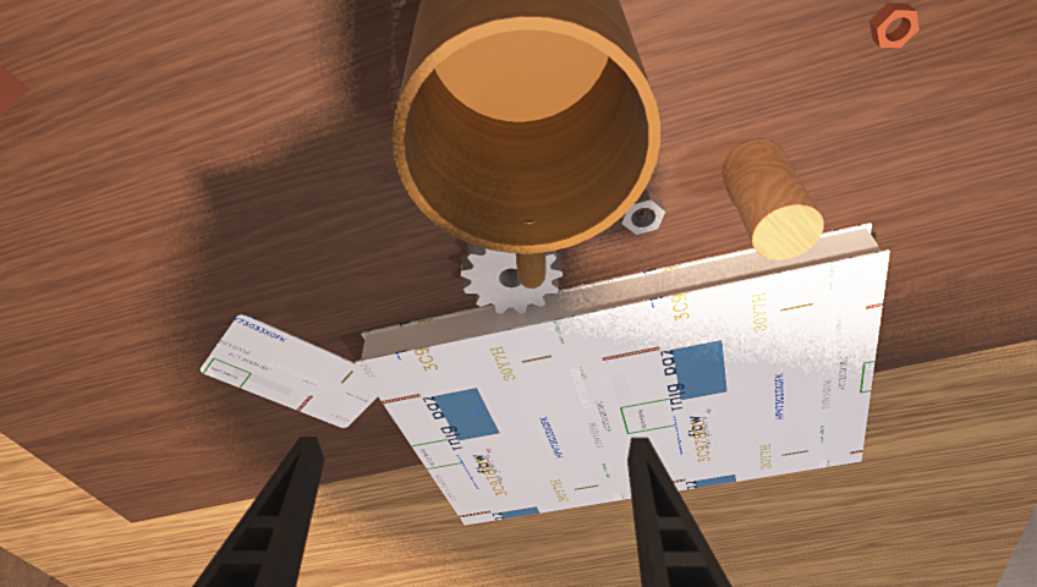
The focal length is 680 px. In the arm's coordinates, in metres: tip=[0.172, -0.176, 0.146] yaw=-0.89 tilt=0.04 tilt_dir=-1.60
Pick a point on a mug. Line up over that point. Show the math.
Mug: at (525, 124)
Where the gripper would land: (484, 92)
Error right in the image ~ 0.014 m
Error up in the image ~ -0.013 m
Image right, in the arm's axes = (cos(yaw), sin(yaw)) = (cos(-0.89), sin(-0.89)) = (0.629, -0.777)
Image up, in the arm's axes = (-sin(yaw), cos(yaw)) = (0.777, 0.629)
Move = error right * image right + error up * image up = 0.014 * (0.629, -0.777) + (-0.013) * (0.777, 0.629) = (-0.001, -0.019) m
Goal = tip + move = (0.172, -0.176) + (-0.001, -0.019) = (0.171, -0.195) m
Length of the move = sqrt((-0.001)**2 + (-0.019)**2) = 0.019 m
Lined up to begin with (within 0.02 m)? 0.019 < 0.02, so yes
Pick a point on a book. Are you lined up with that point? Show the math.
Book: at (643, 367)
Where the gripper would land: (484, 92)
Error right in the image ~ 0.071 m
Error up in the image ~ -0.139 m
Image right, in the arm's axes = (cos(yaw), sin(yaw)) = (cos(-0.89), sin(-0.89)) = (0.629, -0.777)
Image up, in the arm's axes = (-sin(yaw), cos(yaw)) = (0.777, 0.629)
Move = error right * image right + error up * image up = 0.071 * (0.629, -0.777) + (-0.139) * (0.777, 0.629) = (-0.063, -0.143) m
Goal = tip + move = (0.172, -0.176) + (-0.063, -0.143) = (0.109, -0.319) m
Length of the move = sqrt((-0.063)**2 + (-0.143)**2) = 0.156 m
Lined up (within 0.02 m)? 0.156 >= 0.02, so no
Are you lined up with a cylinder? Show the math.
Cylinder: at (772, 199)
Where the gripper would land: (484, 92)
Error right in the image ~ 0.102 m
Error up in the image ~ -0.026 m
Image right, in the arm's axes = (cos(yaw), sin(yaw)) = (cos(-0.89), sin(-0.89)) = (0.629, -0.777)
Image up, in the arm's axes = (-sin(yaw), cos(yaw)) = (0.777, 0.629)
Move = error right * image right + error up * image up = 0.102 * (0.629, -0.777) + (-0.026) * (0.777, 0.629) = (0.044, -0.096) m
Goal = tip + move = (0.172, -0.176) + (0.044, -0.096) = (0.216, -0.272) m
Length of the move = sqrt(0.044**2 + (-0.096)**2) = 0.106 m
Lined up (within 0.02 m)? 0.106 >= 0.02, so no
